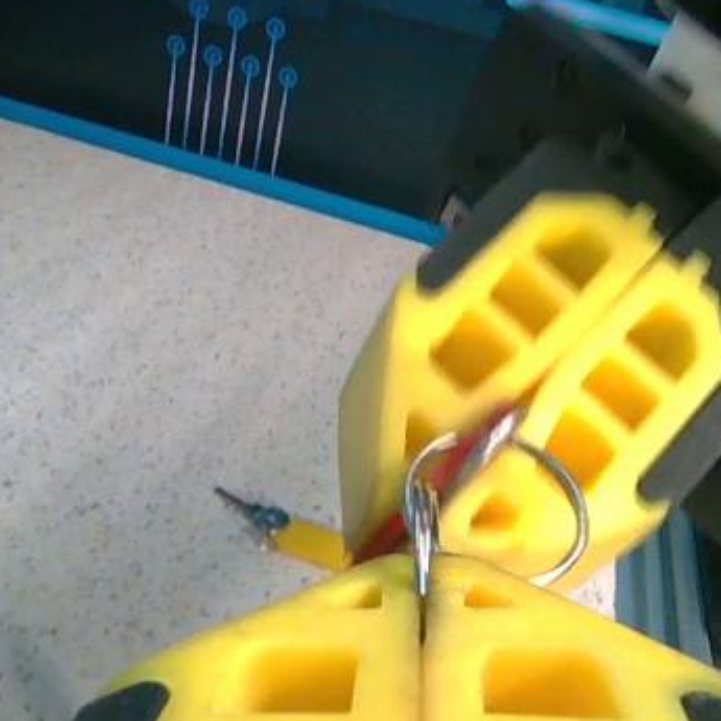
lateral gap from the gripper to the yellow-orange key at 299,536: left by 5.8 cm
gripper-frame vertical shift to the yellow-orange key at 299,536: down by 19.8 cm
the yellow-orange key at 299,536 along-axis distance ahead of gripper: 22.2 cm
